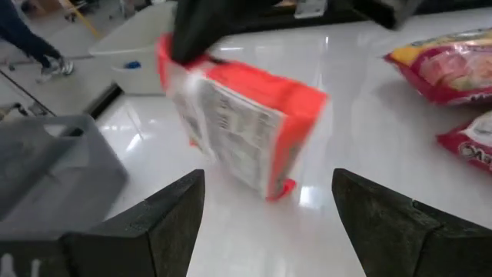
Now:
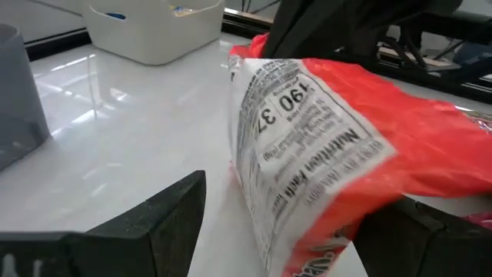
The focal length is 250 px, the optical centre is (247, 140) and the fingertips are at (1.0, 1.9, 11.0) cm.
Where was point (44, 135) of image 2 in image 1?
[124, 173]
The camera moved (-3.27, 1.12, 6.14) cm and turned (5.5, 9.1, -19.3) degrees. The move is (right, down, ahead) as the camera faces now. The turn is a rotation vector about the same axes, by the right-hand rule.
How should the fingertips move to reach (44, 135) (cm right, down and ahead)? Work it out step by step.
Match in image 1: (124, 173)
Lens distortion: small, but the point shifts too little to triangulate reliably
Estimated depth ≈ 19.1 cm
Right of the camera ≈ -15.8 cm
Down from the camera ≈ -0.5 cm
From the fingertips = (right, down, depth) - fingertips = (-15.8, -0.5, 19.1) - (1.0, 1.9, 11.0) = (-16.8, -2.4, 8.1) cm
Between the fingers? no
